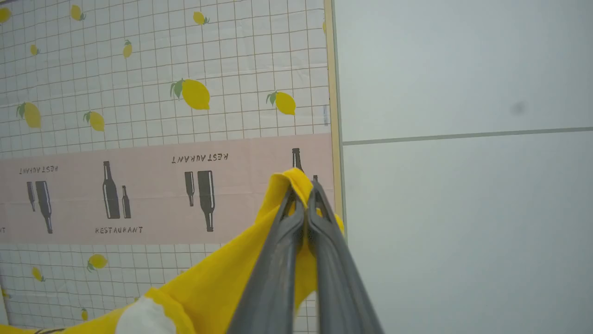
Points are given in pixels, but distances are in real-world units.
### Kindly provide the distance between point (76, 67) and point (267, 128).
about 64.1 cm

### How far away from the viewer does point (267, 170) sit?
about 64.6 cm

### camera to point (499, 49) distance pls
about 70.4 cm

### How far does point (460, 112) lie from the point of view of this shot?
about 73.2 cm

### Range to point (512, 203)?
about 73.5 cm

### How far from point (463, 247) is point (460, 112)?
about 44.8 cm

